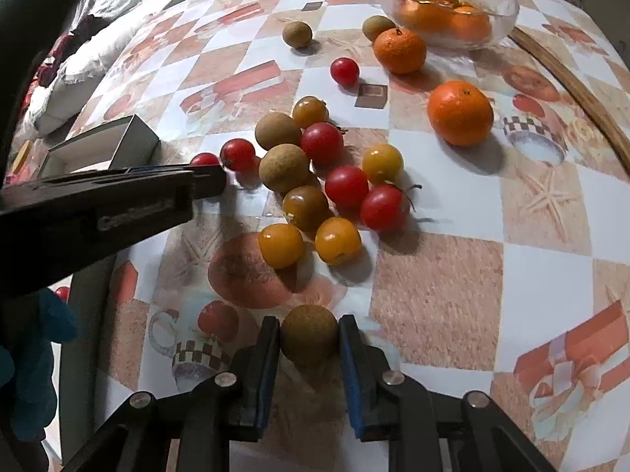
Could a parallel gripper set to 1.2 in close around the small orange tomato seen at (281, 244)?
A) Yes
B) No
A

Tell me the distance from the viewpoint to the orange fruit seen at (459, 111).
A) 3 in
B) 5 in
B

